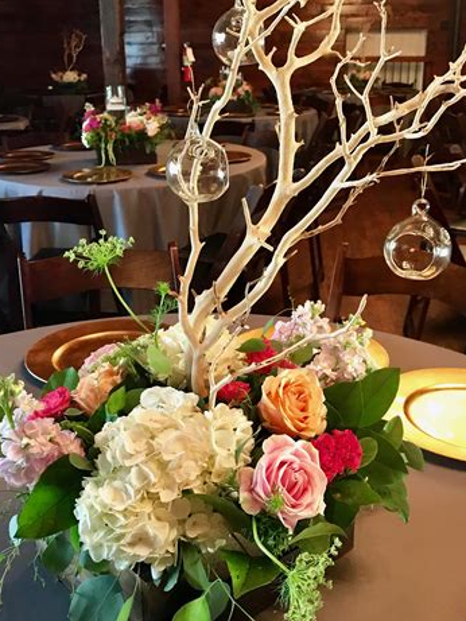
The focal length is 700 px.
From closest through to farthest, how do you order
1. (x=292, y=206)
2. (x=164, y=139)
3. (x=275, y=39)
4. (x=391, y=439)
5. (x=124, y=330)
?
(x=391, y=439) → (x=124, y=330) → (x=292, y=206) → (x=164, y=139) → (x=275, y=39)

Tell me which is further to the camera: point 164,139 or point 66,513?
point 164,139

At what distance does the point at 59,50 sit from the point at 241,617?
1027 centimetres

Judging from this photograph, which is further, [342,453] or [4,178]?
[4,178]

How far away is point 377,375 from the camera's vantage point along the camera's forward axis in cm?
83

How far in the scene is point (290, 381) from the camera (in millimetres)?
769

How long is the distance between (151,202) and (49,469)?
2.53 m

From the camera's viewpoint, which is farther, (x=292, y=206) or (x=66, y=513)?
(x=292, y=206)

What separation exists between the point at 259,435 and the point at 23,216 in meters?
2.16

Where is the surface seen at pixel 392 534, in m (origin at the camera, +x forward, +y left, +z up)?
(0.93, -0.21, -0.30)

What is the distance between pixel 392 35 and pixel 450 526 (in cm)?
991

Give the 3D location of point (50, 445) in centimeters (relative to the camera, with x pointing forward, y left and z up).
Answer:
(72, 18, -14)

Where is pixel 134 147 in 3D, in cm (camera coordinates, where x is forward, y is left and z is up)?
(356, 50, 83)

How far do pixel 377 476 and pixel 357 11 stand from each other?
10070 mm

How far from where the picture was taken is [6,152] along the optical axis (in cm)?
405

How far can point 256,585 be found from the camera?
0.68 metres

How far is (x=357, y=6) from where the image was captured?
9.70 m

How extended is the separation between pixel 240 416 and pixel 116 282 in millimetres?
1196

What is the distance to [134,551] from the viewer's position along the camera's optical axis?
0.65 m

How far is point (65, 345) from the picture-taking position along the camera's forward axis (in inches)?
57.8

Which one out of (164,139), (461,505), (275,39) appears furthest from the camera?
(275,39)

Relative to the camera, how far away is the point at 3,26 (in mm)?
9725

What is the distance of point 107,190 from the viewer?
3105 millimetres
